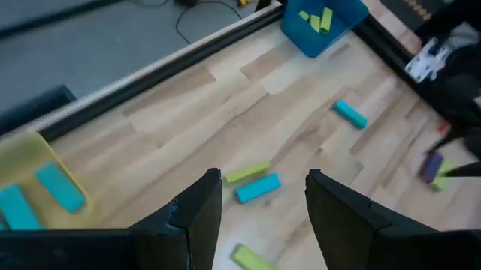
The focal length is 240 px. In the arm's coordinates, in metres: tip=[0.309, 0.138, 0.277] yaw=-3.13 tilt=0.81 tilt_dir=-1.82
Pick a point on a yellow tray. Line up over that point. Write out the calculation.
Yellow tray: pixel (31, 162)
Spot straight below the gripper: (201, 227)
Gap right in the image ~ -0.238 m
Gap up in the image ~ 0.079 m
Image right, in the arm's axes = (cos(yaw), sin(yaw)) = (cos(-3.13), sin(-3.13)) = (-1.000, -0.012)
Image up, in the arm's axes = (-sin(yaw), cos(yaw)) = (0.012, -1.000)
Move = gap right * image right + gap up * image up = -0.238 * (-1.000, -0.012) + 0.079 * (0.012, -1.000) = (0.239, -0.076) m
Target = tip + move = (0.309, 0.138) + (0.239, -0.076) = (0.548, 0.062) m
Length of the move = sqrt(0.239**2 + (-0.076)**2) = 0.251 m
Lined up before moving (within 0.02 m)? 0.251 >= 0.02, so no
